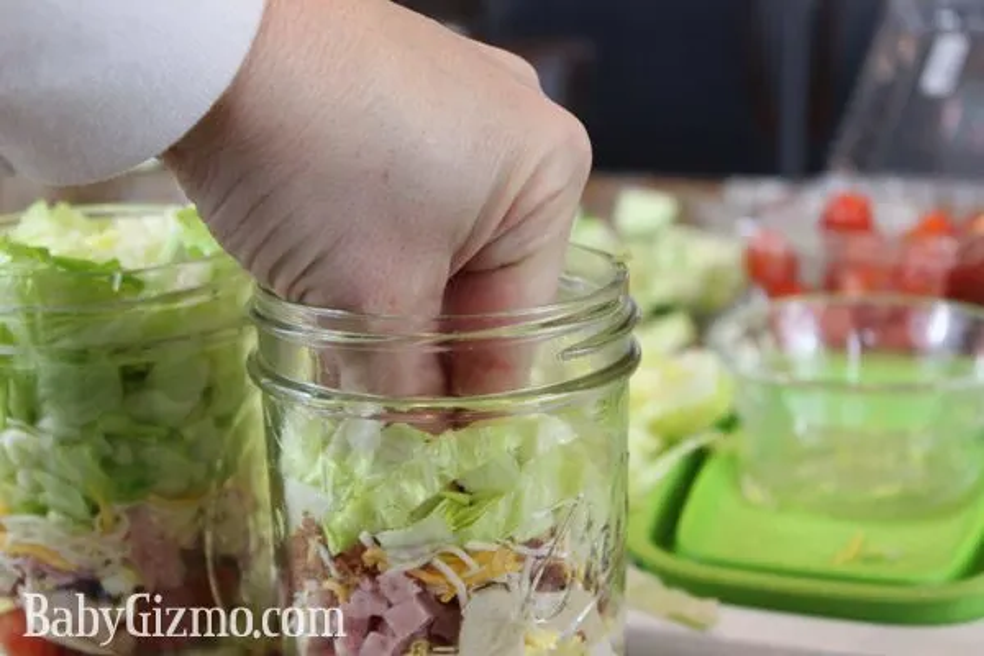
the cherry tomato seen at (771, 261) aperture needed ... 1 inch
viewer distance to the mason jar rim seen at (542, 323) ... 16 inches
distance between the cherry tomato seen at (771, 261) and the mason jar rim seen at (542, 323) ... 17 inches
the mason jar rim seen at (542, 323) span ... 3 inches
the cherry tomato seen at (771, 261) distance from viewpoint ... 32 inches
